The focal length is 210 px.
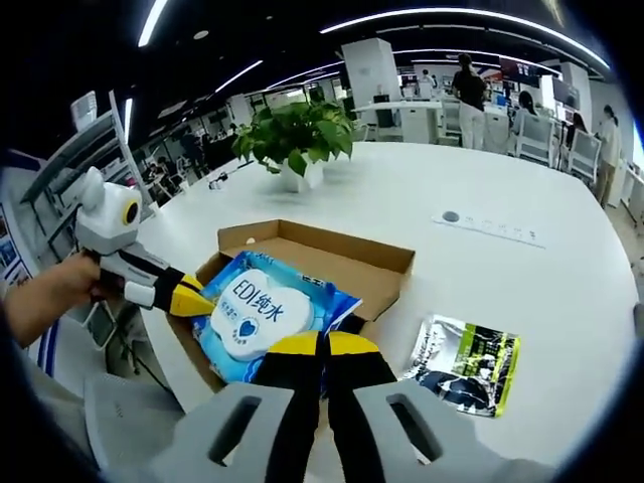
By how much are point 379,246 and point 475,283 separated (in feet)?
0.576

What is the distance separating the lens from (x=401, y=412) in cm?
4.6

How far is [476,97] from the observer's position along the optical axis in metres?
1.510

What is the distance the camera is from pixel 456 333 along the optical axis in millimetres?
223

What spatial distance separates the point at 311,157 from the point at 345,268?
0.346 metres

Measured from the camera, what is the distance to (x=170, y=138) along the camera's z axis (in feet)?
14.891

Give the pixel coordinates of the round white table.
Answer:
[523,272]

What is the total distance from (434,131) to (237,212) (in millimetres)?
3112

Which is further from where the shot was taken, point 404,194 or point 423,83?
point 423,83

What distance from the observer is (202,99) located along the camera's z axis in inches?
178.33

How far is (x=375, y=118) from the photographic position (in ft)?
13.580

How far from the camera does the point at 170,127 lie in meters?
4.406

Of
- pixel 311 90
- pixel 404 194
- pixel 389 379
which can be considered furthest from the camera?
pixel 311 90

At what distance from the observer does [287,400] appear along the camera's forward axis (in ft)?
0.166

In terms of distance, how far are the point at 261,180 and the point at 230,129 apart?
19.522ft

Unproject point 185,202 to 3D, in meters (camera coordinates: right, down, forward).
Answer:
(-0.799, -0.204, 1.037)

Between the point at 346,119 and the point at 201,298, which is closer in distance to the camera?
the point at 201,298

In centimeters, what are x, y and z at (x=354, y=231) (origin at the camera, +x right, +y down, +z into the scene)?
(6.7, -1.3, 45.2)

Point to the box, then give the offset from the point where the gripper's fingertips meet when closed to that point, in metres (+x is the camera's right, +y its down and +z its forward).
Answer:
(346, 259), offset (0.029, -0.019, 0.237)
